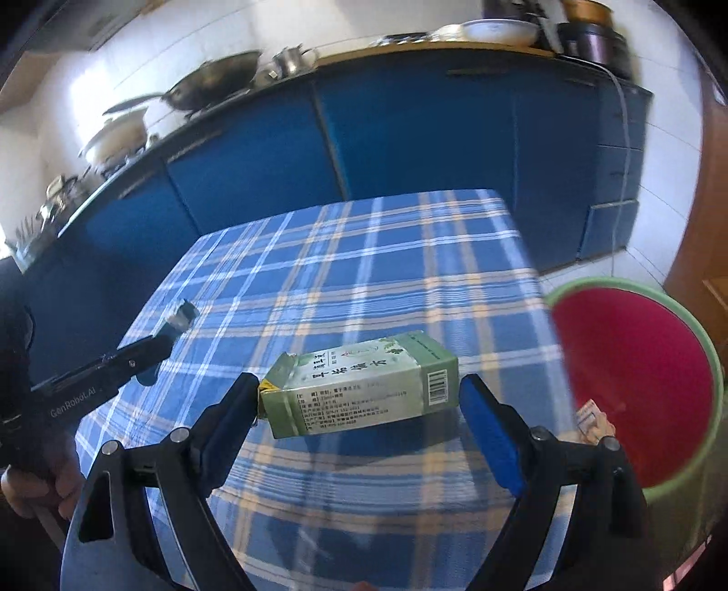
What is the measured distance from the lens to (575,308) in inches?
9.60

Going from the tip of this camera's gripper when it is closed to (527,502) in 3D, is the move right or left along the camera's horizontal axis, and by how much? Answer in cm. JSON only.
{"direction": "right", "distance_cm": 3.8}

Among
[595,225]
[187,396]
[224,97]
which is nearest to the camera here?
[187,396]

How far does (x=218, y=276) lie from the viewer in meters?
0.37

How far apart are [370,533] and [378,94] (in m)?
0.67

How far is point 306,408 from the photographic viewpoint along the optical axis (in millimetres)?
105

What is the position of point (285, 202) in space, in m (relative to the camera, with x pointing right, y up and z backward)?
(-0.179, 0.232, -0.616)

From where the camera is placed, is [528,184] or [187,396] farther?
[528,184]

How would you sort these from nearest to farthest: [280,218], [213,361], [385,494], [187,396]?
1. [385,494]
2. [187,396]
3. [213,361]
4. [280,218]

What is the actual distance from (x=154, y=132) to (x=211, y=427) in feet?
4.24

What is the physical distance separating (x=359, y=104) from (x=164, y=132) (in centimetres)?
90.1

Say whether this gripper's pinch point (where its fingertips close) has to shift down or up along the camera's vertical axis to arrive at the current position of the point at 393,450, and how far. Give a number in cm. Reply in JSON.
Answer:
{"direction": "down", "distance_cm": 5.5}

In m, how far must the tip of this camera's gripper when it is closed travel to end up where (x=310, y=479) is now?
0.09

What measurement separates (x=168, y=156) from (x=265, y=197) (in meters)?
0.27

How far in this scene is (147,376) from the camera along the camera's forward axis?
0.15 metres

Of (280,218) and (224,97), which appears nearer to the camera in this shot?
(280,218)

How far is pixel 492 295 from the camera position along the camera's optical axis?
0.22m

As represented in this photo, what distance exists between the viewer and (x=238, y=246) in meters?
0.42

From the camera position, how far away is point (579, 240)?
0.82 metres

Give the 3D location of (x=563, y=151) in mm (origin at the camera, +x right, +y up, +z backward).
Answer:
(604, 445, -577)

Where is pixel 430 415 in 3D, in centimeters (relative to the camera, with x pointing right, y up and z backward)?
(4.4, -7.2, -16.3)

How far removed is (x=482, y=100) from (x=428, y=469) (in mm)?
712

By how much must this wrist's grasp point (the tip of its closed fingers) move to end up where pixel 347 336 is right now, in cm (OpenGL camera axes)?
(-1.2, 0.7, -10.0)

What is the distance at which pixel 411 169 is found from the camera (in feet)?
1.97

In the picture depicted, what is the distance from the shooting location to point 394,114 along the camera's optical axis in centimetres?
50.4

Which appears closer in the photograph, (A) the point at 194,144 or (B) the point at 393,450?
(B) the point at 393,450

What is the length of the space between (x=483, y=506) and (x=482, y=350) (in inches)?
4.26
